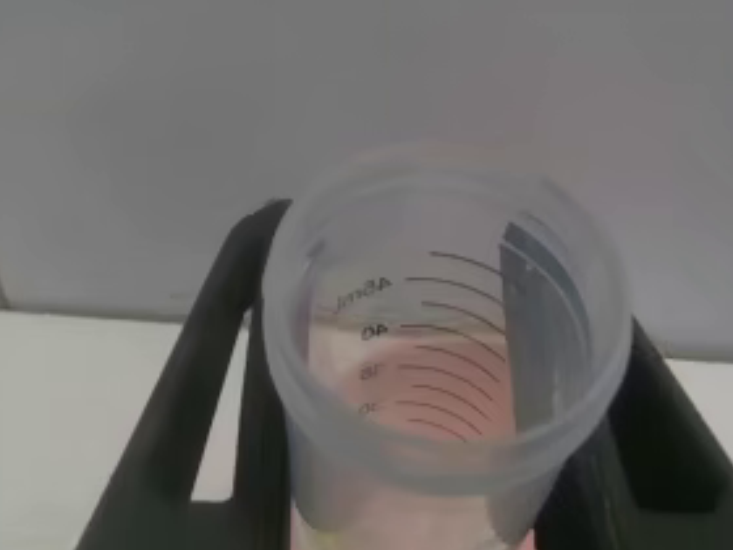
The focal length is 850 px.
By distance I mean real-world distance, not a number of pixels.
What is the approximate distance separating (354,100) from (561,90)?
0.248ft

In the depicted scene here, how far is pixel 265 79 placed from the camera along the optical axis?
31.4 cm

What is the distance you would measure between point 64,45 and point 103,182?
0.064m

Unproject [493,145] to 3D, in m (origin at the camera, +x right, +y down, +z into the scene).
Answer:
(0.049, -0.050, 0.330)

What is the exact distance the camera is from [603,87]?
310 millimetres

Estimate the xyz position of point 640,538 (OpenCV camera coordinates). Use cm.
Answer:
(2.4, 2.3, 7.6)

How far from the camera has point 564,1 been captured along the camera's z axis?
0.287 meters

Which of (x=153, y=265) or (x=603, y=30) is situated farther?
(x=153, y=265)

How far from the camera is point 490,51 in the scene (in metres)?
0.301

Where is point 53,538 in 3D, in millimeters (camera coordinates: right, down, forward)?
(-123, 103, 328)

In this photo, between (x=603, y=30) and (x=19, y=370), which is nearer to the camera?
(x=603, y=30)

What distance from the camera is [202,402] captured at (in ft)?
0.292

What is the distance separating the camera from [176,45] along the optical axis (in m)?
0.305

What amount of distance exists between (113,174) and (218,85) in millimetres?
66

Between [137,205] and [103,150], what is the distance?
0.099 ft

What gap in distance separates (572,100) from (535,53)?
0.99 inches

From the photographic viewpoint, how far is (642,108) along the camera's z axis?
315 millimetres

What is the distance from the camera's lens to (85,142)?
33.8cm

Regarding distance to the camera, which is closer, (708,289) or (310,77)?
(310,77)

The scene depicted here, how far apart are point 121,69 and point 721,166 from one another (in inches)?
9.10

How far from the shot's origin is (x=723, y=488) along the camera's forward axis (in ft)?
0.267
